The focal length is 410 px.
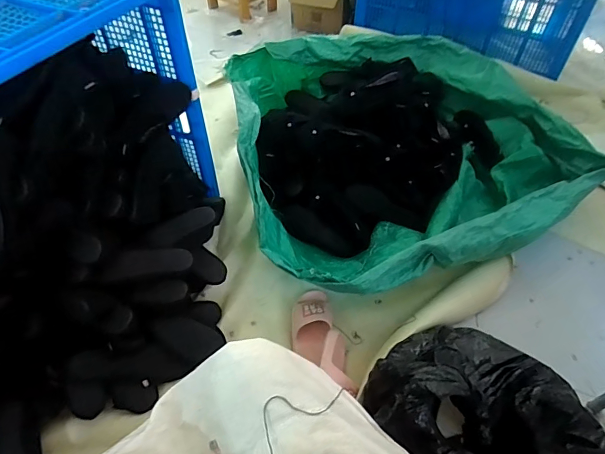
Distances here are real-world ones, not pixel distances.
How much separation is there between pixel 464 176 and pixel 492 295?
39.7 cm

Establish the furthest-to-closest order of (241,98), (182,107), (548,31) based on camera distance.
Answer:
(548,31) > (241,98) > (182,107)

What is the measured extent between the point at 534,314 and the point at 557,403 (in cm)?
39.2

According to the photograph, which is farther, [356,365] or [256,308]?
[256,308]

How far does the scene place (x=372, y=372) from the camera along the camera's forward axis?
86.0 cm

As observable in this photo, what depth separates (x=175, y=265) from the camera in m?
0.974

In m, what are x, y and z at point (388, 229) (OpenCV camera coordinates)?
(0.258, 0.007, 1.200)

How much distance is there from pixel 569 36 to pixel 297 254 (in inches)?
62.01

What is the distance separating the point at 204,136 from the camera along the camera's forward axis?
118.0cm

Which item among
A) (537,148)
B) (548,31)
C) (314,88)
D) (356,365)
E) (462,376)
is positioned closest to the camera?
(462,376)

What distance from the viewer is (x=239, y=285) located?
1150 millimetres

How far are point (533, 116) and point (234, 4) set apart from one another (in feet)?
6.017

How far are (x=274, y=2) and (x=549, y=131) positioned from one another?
177.7 cm

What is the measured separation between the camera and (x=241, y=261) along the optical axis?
1.194 meters

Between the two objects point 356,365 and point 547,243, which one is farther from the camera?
point 547,243

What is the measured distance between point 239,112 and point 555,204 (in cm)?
101.4

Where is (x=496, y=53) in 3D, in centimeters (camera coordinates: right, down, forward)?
(101.9, -90.6, 207.7)

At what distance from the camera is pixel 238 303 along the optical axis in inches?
43.94

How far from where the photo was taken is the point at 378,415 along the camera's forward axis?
74.1 centimetres

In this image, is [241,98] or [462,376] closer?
[462,376]

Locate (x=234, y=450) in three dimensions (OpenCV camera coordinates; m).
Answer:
(-0.088, 0.294, 0.542)

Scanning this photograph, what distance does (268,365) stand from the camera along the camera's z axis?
0.565m

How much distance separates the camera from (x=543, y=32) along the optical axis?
6.124 feet
